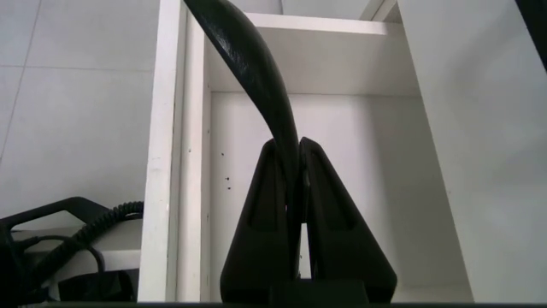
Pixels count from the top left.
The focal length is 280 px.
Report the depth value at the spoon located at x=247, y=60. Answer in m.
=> Close to 0.088m.
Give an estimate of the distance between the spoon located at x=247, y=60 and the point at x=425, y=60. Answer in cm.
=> I'd say 21.9cm.
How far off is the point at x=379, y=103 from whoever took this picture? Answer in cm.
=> Its depth is about 43.5cm.
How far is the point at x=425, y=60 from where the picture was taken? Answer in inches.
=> Around 9.6in.
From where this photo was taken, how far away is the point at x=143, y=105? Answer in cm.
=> Around 77.3cm.
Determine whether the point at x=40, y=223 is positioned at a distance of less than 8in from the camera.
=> No
